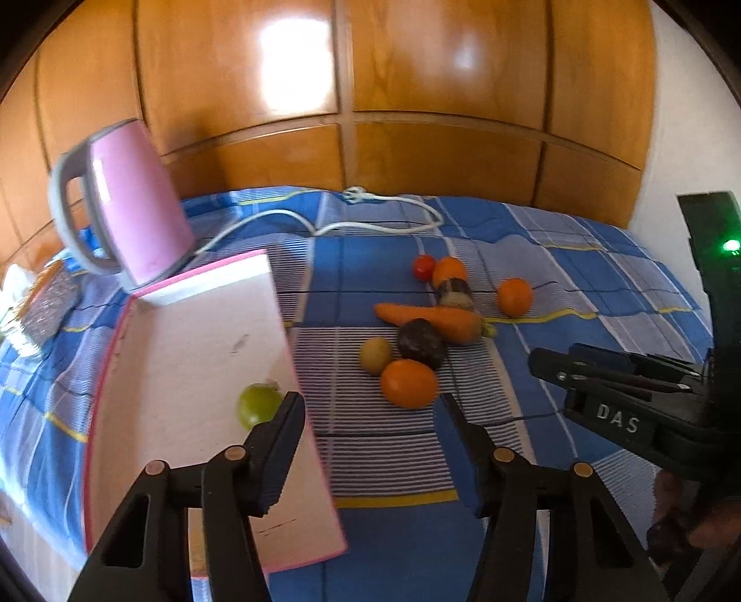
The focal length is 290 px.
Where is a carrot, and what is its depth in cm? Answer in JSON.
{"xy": [461, 327], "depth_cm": 22.1}
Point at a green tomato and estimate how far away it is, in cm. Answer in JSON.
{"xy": [258, 402], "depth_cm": 16.1}
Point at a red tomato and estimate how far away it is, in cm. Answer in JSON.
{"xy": [423, 268], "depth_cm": 29.3}
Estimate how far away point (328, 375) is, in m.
0.213
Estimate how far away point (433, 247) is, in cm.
33.0
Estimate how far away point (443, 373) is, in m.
0.214
